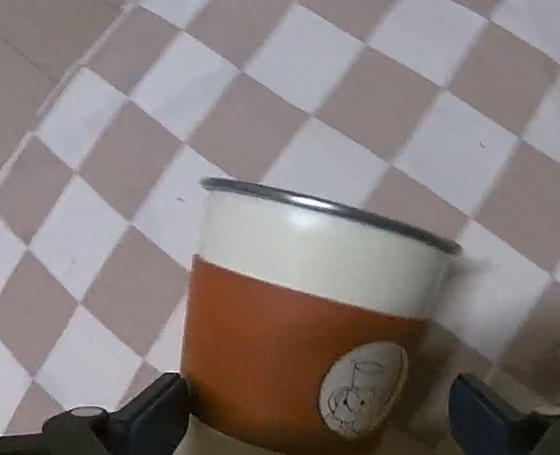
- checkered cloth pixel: (475,37)
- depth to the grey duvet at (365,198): not in this picture
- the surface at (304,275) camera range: 14.5 cm
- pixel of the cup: (314,321)
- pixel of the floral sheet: not in the image
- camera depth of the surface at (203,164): 23.7 cm
